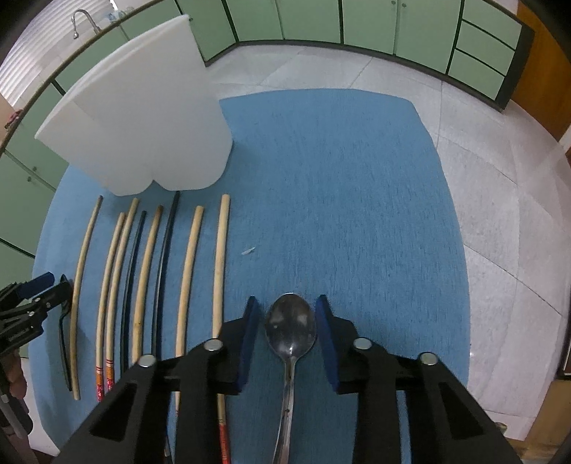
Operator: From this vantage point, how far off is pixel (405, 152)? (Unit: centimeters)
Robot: 15.9 cm
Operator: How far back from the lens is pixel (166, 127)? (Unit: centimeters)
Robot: 10.7 cm
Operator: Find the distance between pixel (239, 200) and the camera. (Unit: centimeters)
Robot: 16.1 cm
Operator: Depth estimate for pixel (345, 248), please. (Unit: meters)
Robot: 0.136 m
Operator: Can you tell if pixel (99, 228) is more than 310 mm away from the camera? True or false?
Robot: false
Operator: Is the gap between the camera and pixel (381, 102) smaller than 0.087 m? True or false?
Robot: false
